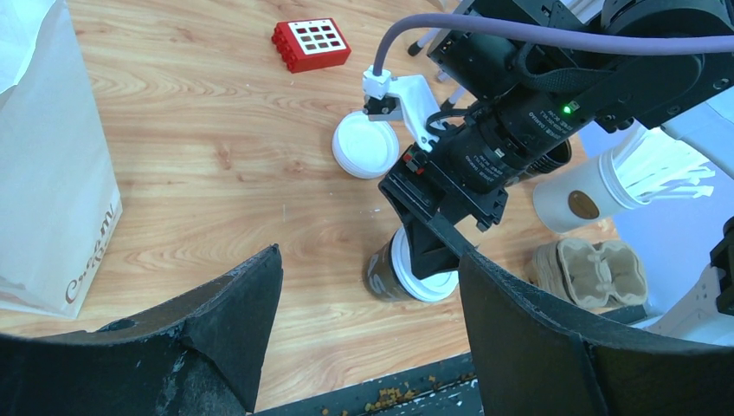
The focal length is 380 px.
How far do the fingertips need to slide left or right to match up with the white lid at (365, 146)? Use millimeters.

left: 11

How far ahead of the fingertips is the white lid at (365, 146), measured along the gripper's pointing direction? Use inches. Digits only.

12.6

